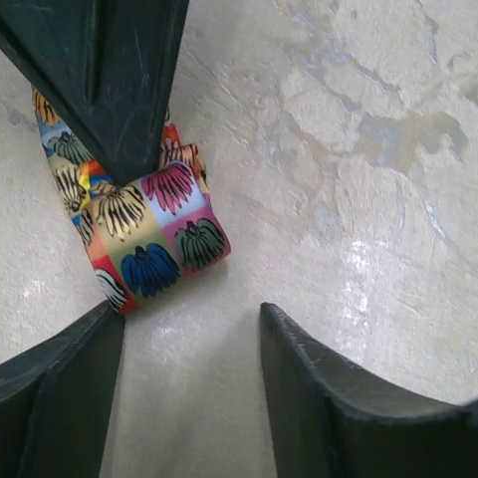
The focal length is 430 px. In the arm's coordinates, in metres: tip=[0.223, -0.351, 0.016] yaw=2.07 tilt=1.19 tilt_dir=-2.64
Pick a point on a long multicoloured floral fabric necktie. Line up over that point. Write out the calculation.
Long multicoloured floral fabric necktie: pixel (145, 223)
Going straight down, the gripper lands at: (191, 316)
Gap right in the image ≈ -0.013 m
Gap up in the image ≈ 0.023 m
Image right, in the arm's axes = (cos(yaw), sin(yaw)) = (cos(2.07), sin(2.07)) = (-0.479, 0.878)
Image up, in the arm's axes = (-sin(yaw), cos(yaw)) = (-0.878, -0.479)
Move = gap right * image right + gap up * image up = -0.013 * (-0.479, 0.878) + 0.023 * (-0.878, -0.479) = (-0.014, -0.022) m
New position = tip + move = (0.223, -0.351) + (-0.014, -0.022) = (0.209, -0.373) m
Length of the move = sqrt((-0.014)^2 + (-0.022)^2) = 0.026 m
Lined up before moving (within 0.02 m)? 0.026 >= 0.02, so no
